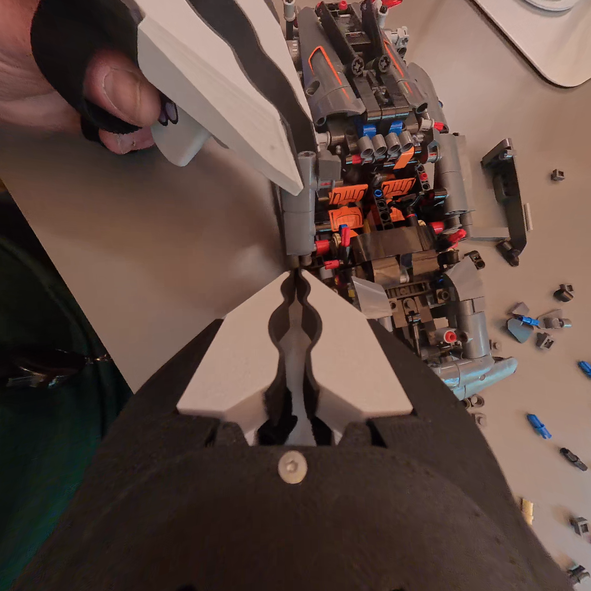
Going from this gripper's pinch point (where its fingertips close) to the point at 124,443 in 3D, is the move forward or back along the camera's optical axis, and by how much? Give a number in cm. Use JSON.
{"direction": "back", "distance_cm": 9.6}

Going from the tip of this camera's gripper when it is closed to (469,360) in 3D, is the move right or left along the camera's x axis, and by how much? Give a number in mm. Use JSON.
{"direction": "right", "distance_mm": 95}

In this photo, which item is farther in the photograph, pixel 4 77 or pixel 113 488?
pixel 4 77

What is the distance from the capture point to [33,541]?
0.145 meters

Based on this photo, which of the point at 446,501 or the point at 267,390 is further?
the point at 267,390

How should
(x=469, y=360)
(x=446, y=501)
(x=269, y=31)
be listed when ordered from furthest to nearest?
(x=469, y=360), (x=269, y=31), (x=446, y=501)

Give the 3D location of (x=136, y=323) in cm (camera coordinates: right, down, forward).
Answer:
(-10.3, 1.8, 16.0)

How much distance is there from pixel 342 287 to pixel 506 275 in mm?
146

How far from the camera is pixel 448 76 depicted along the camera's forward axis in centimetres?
22.8

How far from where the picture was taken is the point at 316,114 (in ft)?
0.461

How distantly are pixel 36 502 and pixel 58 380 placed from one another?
0.091 metres

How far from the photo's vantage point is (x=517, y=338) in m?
0.181

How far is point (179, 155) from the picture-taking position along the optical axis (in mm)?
115

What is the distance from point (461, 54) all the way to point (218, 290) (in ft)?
1.027

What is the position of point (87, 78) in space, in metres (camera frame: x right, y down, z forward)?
(-0.076, -0.079, 0.091)

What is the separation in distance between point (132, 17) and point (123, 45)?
0.034 feet

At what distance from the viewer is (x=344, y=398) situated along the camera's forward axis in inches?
2.62

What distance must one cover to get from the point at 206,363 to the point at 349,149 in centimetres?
13.7

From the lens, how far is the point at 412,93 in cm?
13.7

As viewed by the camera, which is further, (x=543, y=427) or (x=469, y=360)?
(x=543, y=427)

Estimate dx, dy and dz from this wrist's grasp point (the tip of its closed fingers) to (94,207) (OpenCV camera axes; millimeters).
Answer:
(-139, -46, 19)

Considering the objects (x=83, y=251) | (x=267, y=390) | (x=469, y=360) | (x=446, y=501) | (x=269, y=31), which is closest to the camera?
(x=446, y=501)

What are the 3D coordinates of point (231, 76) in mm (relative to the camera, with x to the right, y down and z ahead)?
(-21, -73, 83)

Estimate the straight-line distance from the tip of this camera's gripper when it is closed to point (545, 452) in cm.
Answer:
21.1

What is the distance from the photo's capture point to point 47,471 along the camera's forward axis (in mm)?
151

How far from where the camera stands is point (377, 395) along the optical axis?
2.66 inches

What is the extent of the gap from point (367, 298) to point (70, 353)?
0.159m
